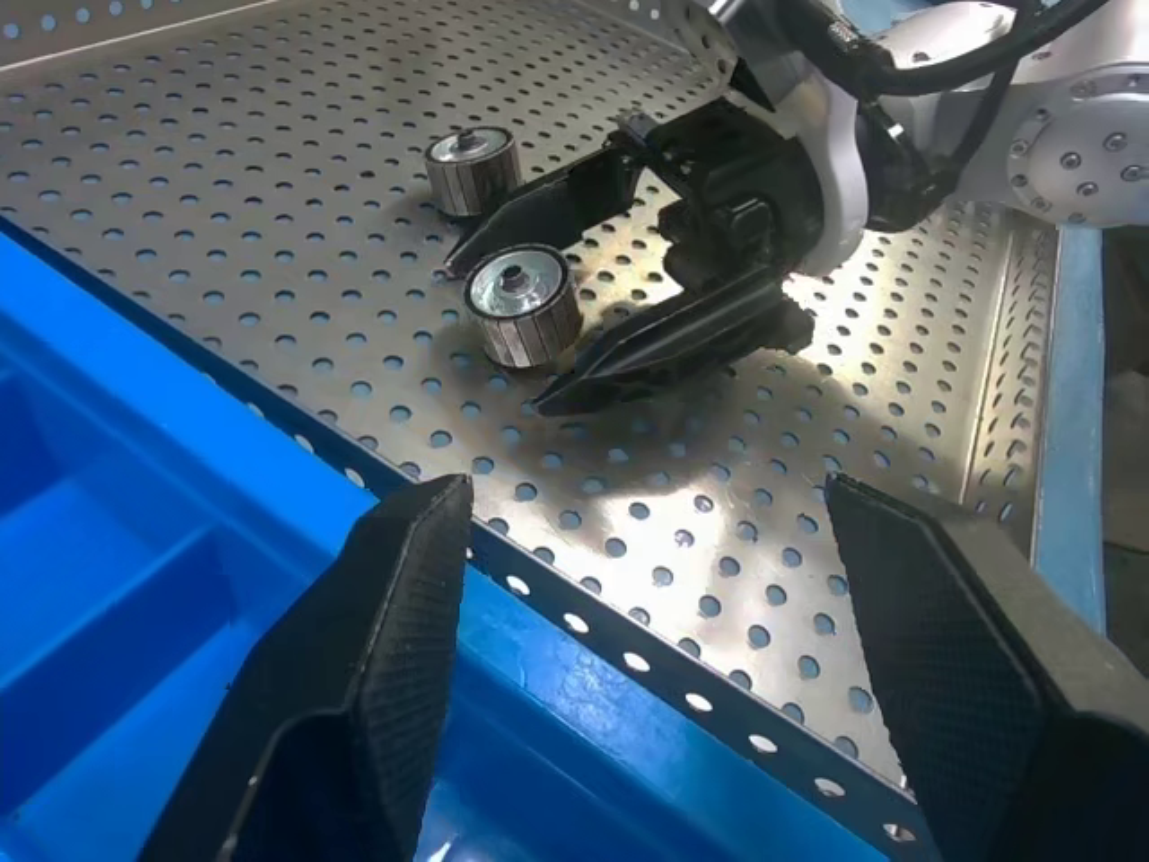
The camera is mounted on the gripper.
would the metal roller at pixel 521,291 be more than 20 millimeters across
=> Yes
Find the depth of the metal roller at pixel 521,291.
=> 225 millimeters
